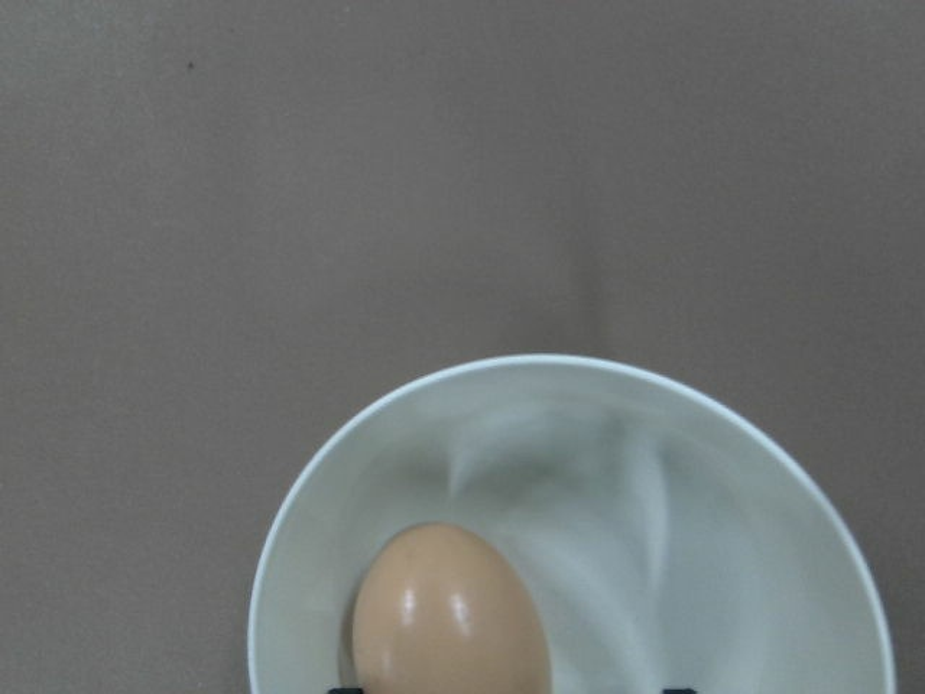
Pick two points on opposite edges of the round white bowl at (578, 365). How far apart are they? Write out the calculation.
Physical span ≈ 13.0 cm
Edges: (273, 524), (843, 524)
Span in pixels = 843 - 273 = 570 px
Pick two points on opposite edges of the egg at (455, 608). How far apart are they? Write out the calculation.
Physical span ≈ 4.2 cm
Edges: (354, 608), (535, 608)
Span in pixels = 535 - 354 = 181 px
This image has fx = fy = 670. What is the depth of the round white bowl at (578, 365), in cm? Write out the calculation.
Depth = focal length × physical span / span in pixels = 670 × 13.0 / 570 = 15.3 cm
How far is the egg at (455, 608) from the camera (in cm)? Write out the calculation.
Depth = focal length × physical span / span in pixels = 670 × 4.2 / 181 = 15.5 cm
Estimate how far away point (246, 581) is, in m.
0.184
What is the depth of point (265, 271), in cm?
18.6
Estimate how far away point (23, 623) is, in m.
0.192
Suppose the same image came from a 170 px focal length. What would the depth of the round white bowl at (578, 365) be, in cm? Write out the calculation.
Depth = focal length × physical span / span in pixels = 170 × 13.0 / 570 = 3.9 cm
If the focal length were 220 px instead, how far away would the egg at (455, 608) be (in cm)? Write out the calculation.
Depth = focal length × physical span / span in pixels = 220 × 4.2 / 181 = 5.1 cm
